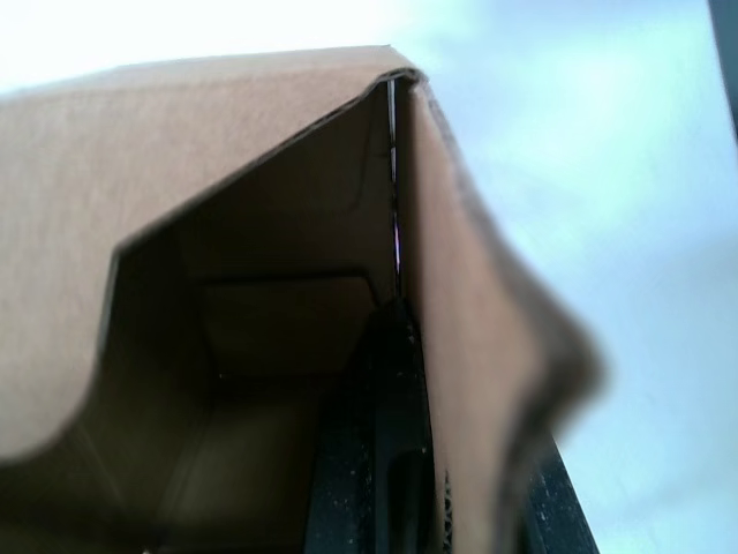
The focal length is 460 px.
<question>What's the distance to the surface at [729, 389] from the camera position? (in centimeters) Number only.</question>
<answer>23.4</answer>
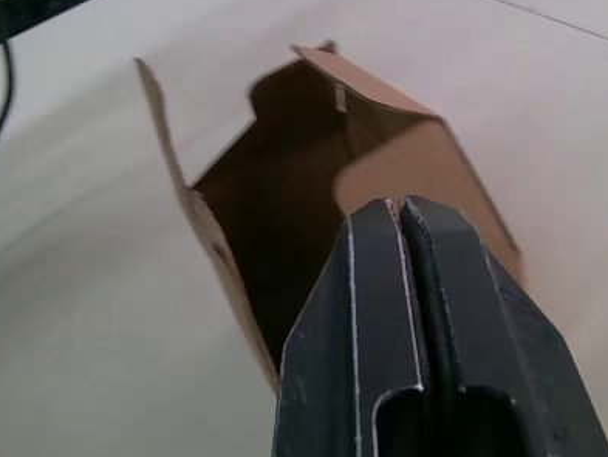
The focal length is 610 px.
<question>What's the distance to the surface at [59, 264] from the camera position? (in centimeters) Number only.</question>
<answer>32.6</answer>
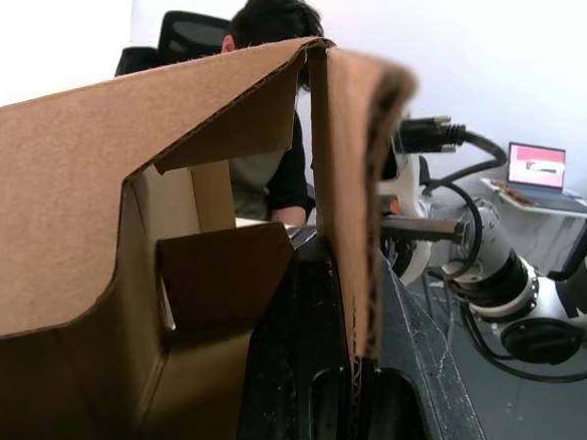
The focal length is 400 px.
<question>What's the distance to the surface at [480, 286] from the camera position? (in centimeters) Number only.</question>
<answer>36.0</answer>
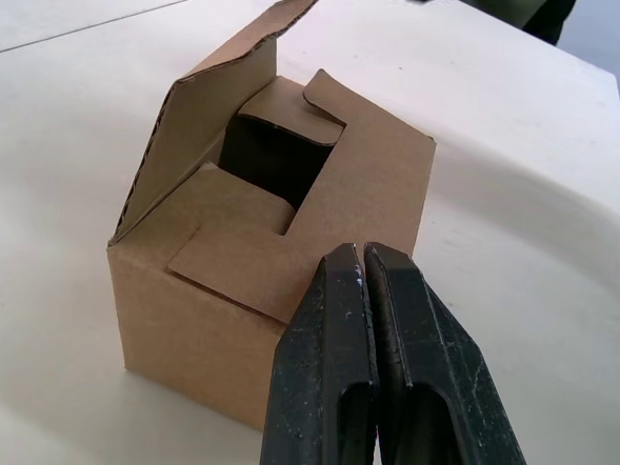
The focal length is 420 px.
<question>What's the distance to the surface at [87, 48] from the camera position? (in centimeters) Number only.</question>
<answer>27.0</answer>
